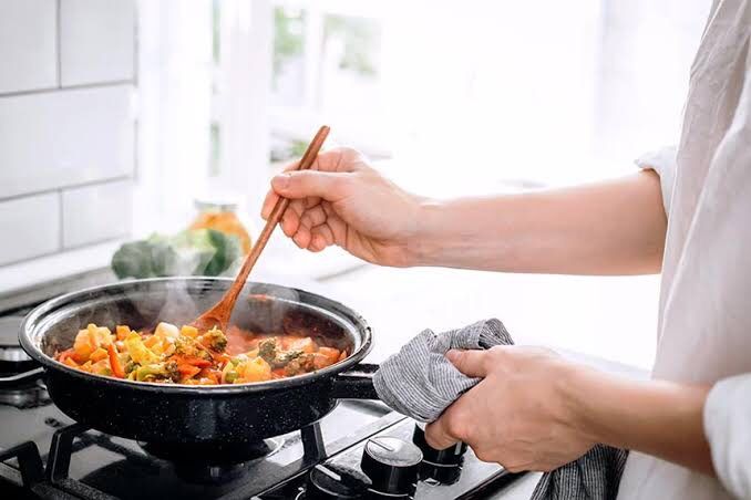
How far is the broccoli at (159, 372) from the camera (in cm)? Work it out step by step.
Opposite edges: (133, 375), (179, 377)
Actual span ≈ 4.4 cm
Span in pixels = sqrt((179 - 133)^2 + (377 - 375)^2) = 46 px
Focal length ≈ 1040 px
Distance from the camera = focal length * actual span / span in pixels = 1040 * 4.4 / 46 = 99.5 cm
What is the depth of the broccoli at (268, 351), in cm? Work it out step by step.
Opposite edges: (272, 337), (271, 365)
Actual span ≈ 3.0 cm
Span in pixels = sqrt((272 - 271)^2 + (365 - 337)^2) = 28 px
Distance from the camera = focal length * actual span / span in pixels = 1040 * 3.0 / 28 = 111.4 cm
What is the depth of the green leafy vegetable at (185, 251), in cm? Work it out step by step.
Opposite edges: (112, 256), (245, 251)
Actual span ≈ 18.4 cm
Span in pixels = sqrt((245 - 112)^2 + (256 - 251)^2) = 133 px
Distance from the camera = focal length * actual span / span in pixels = 1040 * 18.4 / 133 = 143.9 cm
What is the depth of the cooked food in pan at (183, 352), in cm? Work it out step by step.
Opposite edges: (66, 349), (338, 362)
Actual span ≈ 27.8 cm
Span in pixels = sqrt((338 - 66)^2 + (362 - 349)^2) = 272 px
Distance from the camera = focal length * actual span / span in pixels = 1040 * 27.8 / 272 = 106.3 cm
